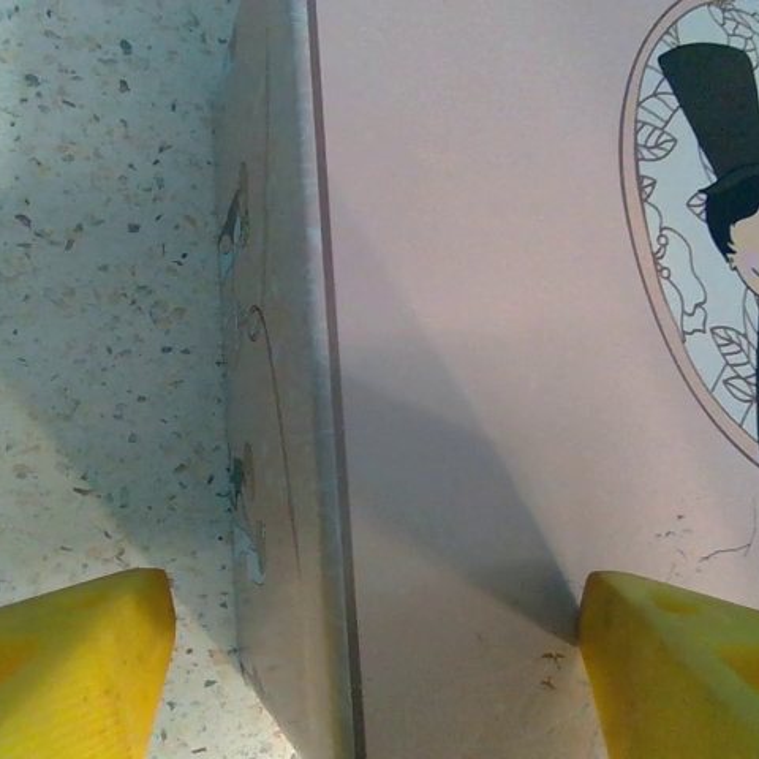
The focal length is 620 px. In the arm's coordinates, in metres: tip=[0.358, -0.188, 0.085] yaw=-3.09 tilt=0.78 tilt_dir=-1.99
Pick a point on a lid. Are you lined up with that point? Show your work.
Lid: at (494, 317)
Going straight down, the gripper lands at: (375, 604)
Offset right in the image ≈ 0.015 m
Offset up in the image ≈ 0.043 m
Image right, in the arm's axes = (cos(yaw), sin(yaw)) = (cos(-3.09), sin(-3.09)) = (-0.999, -0.052)
Image up, in the arm's axes = (-sin(yaw), cos(yaw)) = (0.052, -0.999)
Move = offset right * image right + offset up * image up = 0.015 * (-0.999, -0.052) + 0.043 * (0.052, -0.999) = (-0.013, -0.044) m
Target = tip + move = (0.358, -0.188) + (-0.013, -0.044) = (0.345, -0.232) m
Distance to move = sqrt((-0.013)^2 + (-0.044)^2) = 0.046 m
Lined up (within 0.02 m)? 0.046 >= 0.02, so no
